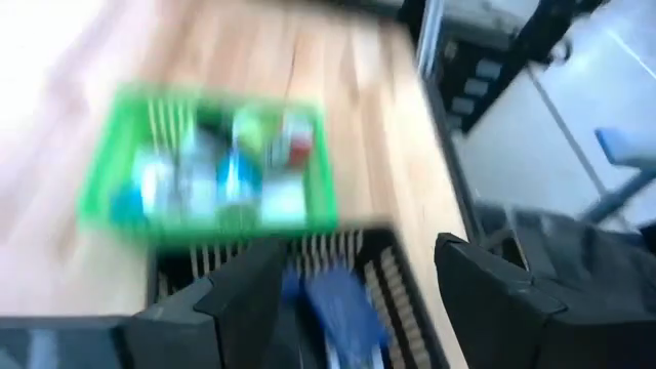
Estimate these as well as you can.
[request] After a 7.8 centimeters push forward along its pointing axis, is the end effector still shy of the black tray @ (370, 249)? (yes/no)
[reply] Yes
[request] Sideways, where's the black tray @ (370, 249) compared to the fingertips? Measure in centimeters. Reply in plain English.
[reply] I need to move sideways to line up with the black tray @ (370, 249), and the move is 1.8 centimeters to the right.
